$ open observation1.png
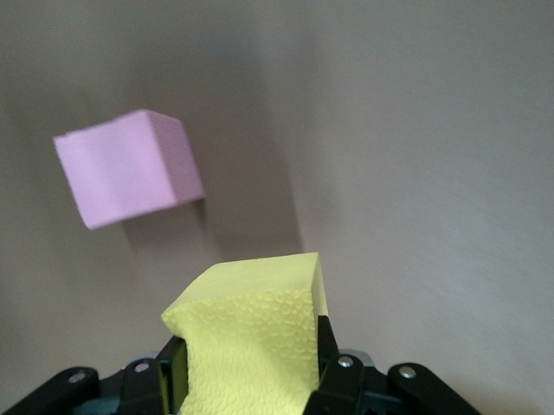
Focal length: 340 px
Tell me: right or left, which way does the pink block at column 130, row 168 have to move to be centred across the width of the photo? right
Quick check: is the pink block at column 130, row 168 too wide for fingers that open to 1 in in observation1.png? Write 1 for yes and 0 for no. 1
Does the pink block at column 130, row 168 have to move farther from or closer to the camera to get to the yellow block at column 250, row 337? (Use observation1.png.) closer
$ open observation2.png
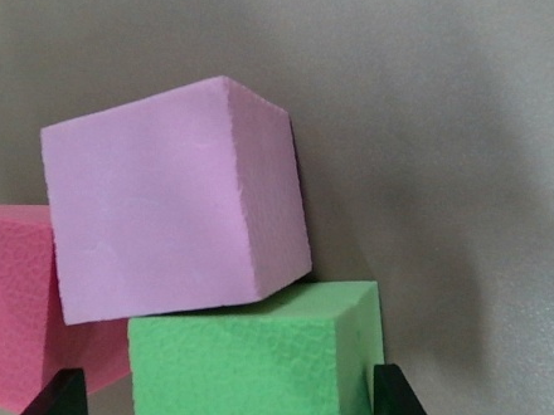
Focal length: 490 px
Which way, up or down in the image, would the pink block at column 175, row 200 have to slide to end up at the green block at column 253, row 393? down
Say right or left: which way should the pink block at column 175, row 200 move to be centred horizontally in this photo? right
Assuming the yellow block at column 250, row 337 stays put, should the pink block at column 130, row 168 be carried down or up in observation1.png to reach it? down
